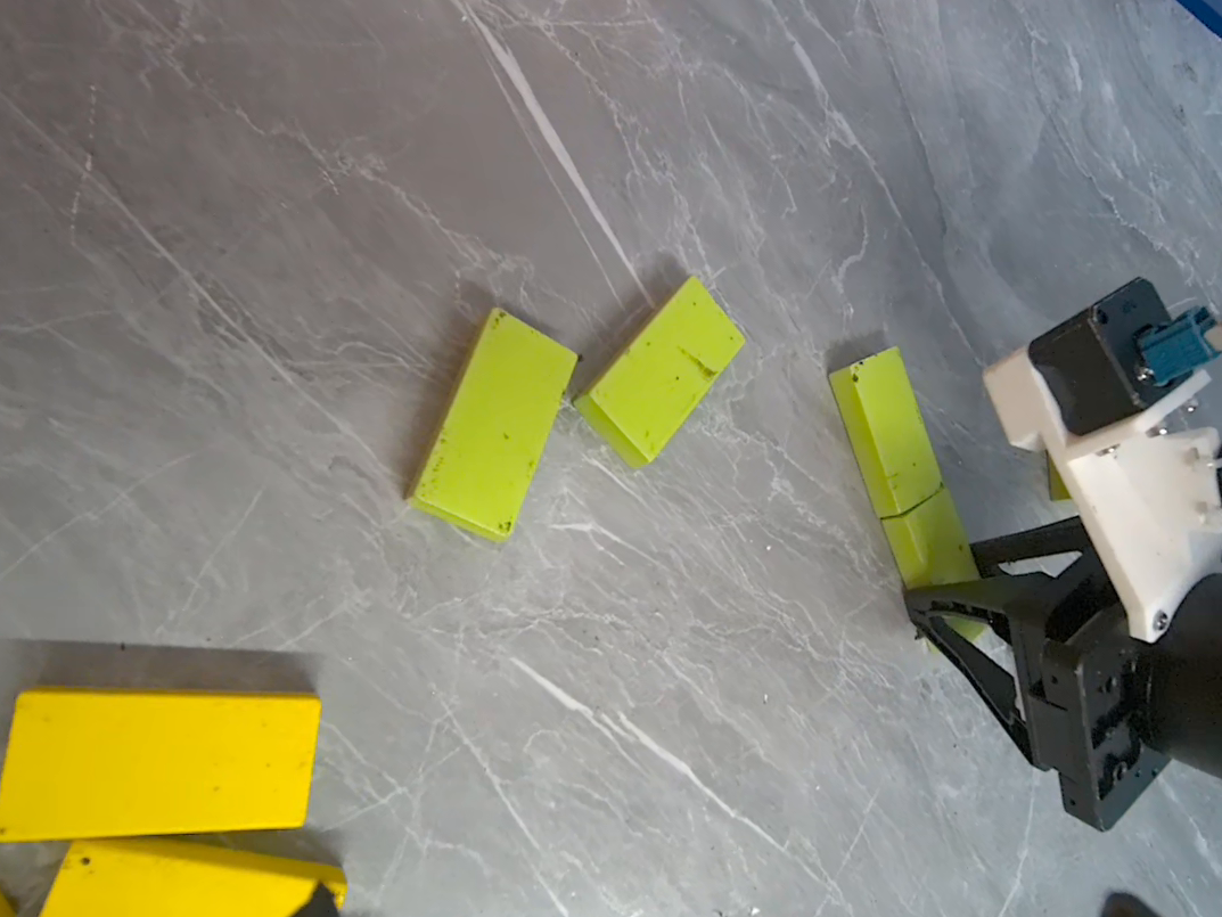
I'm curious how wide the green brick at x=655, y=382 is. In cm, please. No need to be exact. Roughly 3 cm.
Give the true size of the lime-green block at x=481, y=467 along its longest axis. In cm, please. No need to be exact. About 6 cm.
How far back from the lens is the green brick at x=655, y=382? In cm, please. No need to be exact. Maybe 26 cm.
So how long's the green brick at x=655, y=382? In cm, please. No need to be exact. Looks like 6 cm.
